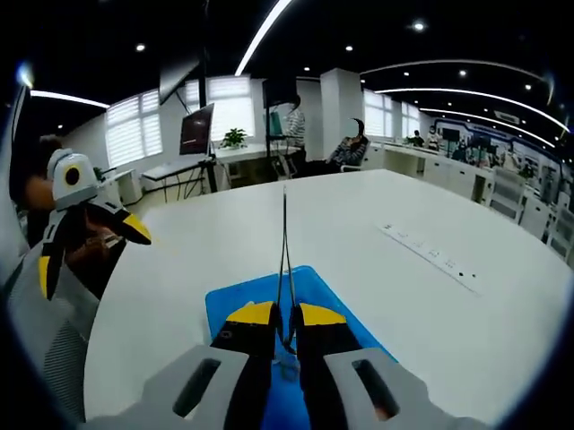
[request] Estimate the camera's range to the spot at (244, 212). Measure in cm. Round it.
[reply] 49 cm
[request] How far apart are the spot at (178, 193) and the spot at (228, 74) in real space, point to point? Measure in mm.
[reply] 2990 mm
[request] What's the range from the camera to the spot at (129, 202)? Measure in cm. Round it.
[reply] 300 cm
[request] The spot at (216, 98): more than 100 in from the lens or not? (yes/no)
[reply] yes
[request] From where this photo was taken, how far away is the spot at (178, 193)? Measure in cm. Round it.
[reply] 322 cm
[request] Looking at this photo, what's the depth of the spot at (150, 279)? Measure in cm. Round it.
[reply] 25 cm
